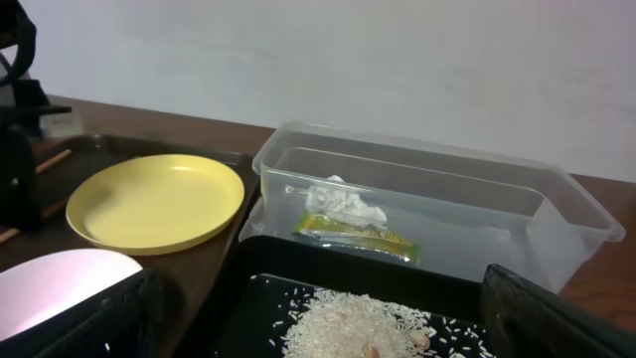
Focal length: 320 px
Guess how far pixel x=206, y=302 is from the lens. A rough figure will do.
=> 25 cm
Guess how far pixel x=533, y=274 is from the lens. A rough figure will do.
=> 34 cm
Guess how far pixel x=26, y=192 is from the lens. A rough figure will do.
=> 30 cm
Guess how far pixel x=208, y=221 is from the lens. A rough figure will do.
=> 36 cm
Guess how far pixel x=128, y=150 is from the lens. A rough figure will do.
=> 48 cm
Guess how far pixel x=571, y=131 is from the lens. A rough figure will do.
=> 55 cm
